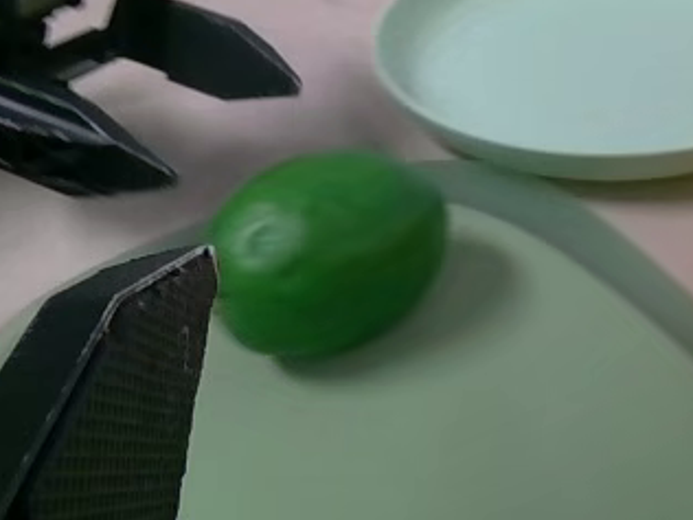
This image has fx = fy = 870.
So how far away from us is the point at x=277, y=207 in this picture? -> 230 millimeters
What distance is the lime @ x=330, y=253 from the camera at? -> 226 millimeters
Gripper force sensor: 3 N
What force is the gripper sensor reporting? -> The gripper force sensor reports 3 N.
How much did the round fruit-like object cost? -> Can't tell from the photo.
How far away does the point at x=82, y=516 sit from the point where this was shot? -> 69 millimeters
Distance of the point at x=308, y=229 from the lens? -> 226 millimeters
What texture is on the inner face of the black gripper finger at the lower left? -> It has a fine grid-like texture of small ridges.
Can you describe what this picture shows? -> A black robot gripper is close to a green lime-like object on a pale green surface, with part of a light-coloured dish behind it on a pinkish background.
